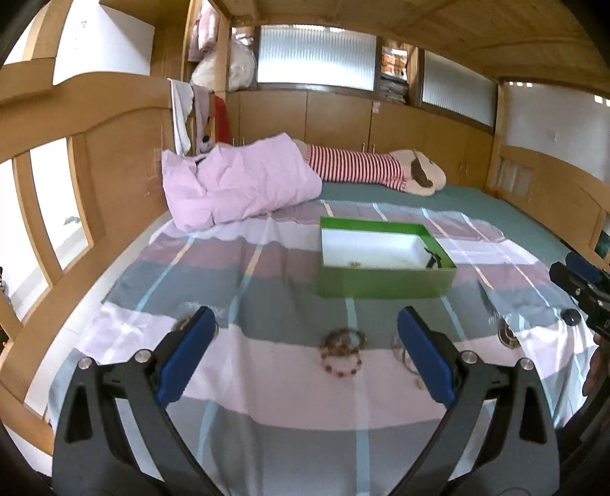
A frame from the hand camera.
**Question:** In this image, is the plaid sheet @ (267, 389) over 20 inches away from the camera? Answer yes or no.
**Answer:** No.

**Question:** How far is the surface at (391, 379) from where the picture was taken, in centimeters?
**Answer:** It's about 27.1 centimeters away.

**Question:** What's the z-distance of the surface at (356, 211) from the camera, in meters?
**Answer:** Close to 0.793 meters.

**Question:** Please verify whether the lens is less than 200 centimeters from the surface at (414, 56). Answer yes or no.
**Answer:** Yes.

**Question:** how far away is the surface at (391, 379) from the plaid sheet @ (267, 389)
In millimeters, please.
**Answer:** Estimated: 170 millimeters.

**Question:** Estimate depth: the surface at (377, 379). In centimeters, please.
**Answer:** I'd estimate 27.3 centimeters.

